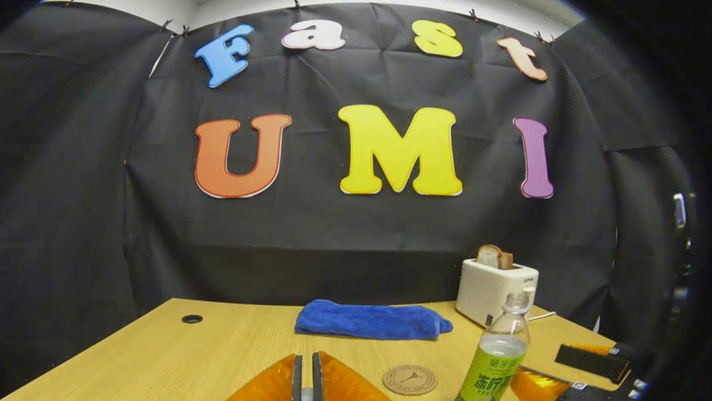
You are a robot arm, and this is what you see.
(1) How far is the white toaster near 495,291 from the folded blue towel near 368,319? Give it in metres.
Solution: About 0.291 m.
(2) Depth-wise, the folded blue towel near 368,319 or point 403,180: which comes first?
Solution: The folded blue towel near 368,319.
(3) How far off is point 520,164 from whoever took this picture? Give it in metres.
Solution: About 0.721 m.
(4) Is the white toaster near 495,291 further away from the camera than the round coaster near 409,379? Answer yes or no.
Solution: Yes.
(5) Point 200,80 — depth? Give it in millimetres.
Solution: About 783 mm.
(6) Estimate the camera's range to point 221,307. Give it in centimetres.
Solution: About 57.6 cm.
